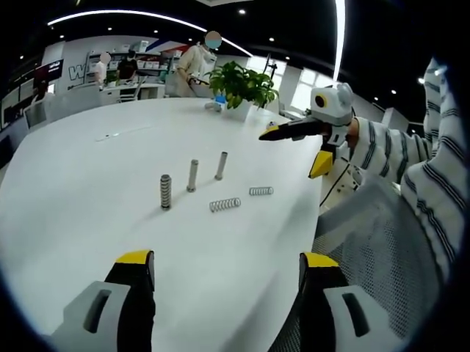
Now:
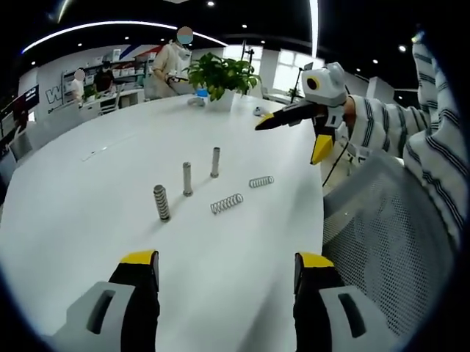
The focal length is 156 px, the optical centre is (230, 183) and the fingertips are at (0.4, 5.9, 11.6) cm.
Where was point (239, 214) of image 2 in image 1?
[235, 217]
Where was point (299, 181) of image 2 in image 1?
[297, 196]
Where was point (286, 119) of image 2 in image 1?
[290, 134]
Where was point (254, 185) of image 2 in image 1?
[253, 193]
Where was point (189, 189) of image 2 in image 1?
[192, 185]
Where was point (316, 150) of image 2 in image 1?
[315, 165]
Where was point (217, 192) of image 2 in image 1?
[218, 193]
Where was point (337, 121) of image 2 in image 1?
[339, 140]
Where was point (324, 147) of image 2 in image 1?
[324, 163]
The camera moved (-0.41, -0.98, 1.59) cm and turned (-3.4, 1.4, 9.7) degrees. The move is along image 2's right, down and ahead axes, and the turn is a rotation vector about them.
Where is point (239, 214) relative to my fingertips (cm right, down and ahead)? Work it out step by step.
Match in image 1: (235, 217)
Lens distortion: small
Corrected for the turn = (235, 217) rotated by (3.4, -1.4, -9.7) degrees = (236, 206)
Parallax in y = 206 − 214 = -8 px, too small to triangulate
Depth by eye ≈ 23.2 cm
Right of the camera ≈ 1.3 cm
Down from the camera ≈ 4.8 cm
Offset = (right, down, depth) − fingertips = (1.3, 4.8, 23.2) − (0.4, 5.9, 11.6) = (0.9, -1.1, 11.6) cm
Would the fingertips close on that exact spot? no
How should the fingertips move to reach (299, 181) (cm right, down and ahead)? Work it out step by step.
Match in image 1: (297, 196)
Lens distortion: small
Corrected for the turn = (297, 196) rotated by (3.4, -1.4, -9.7) degrees = (293, 176)
Parallax in x = 293 − 299 = -6 px, too small to triangulate
Depth by eye ≈ 32.6 cm
Right of the camera ≈ 15.4 cm
Down from the camera ≈ -0.4 cm
Offset = (right, down, depth) − fingertips = (15.4, -0.4, 32.6) − (0.4, 5.9, 11.6) = (15.0, -6.3, 21.0) cm
Would the fingertips close on that exact spot? no
